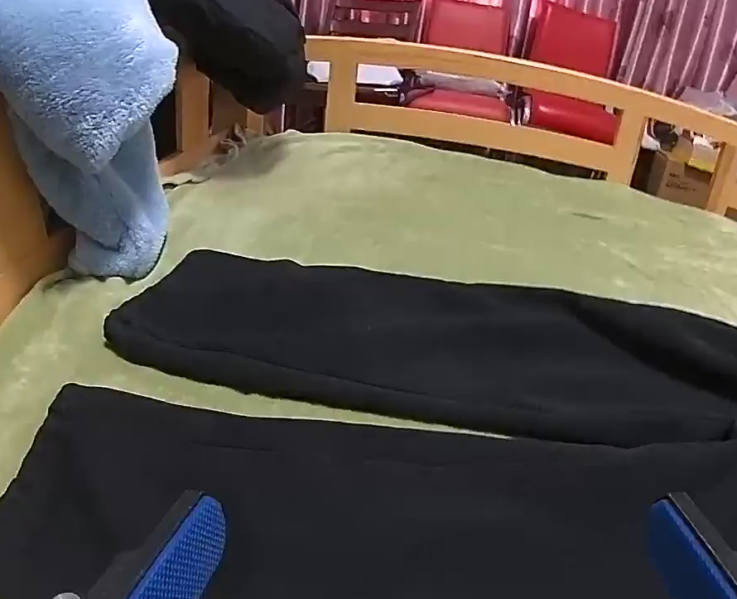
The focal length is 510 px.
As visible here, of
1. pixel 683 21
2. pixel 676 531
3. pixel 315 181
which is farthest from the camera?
pixel 683 21

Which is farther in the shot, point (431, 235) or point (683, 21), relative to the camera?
point (683, 21)

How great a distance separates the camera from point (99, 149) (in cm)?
46.4

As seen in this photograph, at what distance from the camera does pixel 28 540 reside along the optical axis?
0.273 meters

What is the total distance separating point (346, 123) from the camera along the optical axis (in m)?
1.118

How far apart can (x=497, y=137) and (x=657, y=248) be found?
0.439 metres

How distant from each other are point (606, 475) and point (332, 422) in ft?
0.728

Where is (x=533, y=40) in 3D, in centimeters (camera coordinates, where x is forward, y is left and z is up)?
(196.3, -68.7, 117.0)

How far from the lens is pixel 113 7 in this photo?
17.30 inches

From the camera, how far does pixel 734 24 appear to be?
5.816 feet

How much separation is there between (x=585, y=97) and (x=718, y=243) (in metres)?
0.422

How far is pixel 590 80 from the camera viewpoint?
941 mm

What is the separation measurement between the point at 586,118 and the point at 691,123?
863 mm

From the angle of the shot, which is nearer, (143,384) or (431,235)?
(143,384)

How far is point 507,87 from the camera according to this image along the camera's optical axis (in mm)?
1809

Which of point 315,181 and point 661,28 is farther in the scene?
point 661,28

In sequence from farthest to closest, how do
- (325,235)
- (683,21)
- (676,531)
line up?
(683,21), (325,235), (676,531)

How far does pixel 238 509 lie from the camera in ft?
1.061

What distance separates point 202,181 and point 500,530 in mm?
803

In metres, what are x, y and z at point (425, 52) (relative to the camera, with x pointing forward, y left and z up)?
(0.993, -0.106, 0.530)

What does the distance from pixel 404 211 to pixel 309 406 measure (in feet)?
1.546

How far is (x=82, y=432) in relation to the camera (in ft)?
1.167

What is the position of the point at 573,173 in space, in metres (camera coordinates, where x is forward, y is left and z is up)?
(1.077, -0.460, 0.298)
